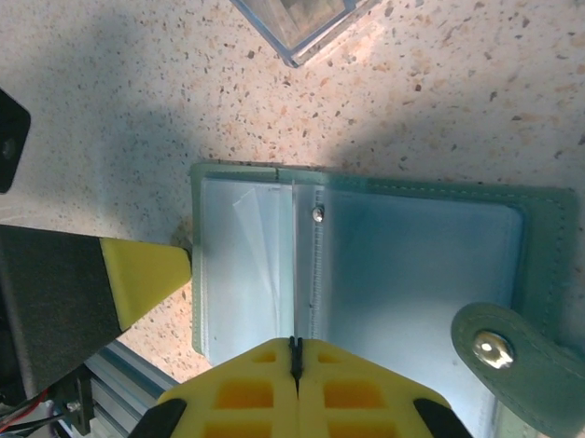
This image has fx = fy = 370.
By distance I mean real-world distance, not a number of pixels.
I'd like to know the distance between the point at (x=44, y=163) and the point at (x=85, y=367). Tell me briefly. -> Estimated: 7.6 inches.
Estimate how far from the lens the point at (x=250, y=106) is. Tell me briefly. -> It's about 6.4 inches away.
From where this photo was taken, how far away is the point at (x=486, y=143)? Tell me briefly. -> Estimated at 4.1 inches.
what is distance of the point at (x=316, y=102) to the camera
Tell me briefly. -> Its depth is about 5.5 inches.
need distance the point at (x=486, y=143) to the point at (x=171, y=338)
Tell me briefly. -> Straight line: 8.3 inches.
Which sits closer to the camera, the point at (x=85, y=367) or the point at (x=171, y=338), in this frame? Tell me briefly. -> Pretty sure it's the point at (x=171, y=338).
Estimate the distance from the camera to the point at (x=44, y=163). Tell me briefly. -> 13.2 inches or so.
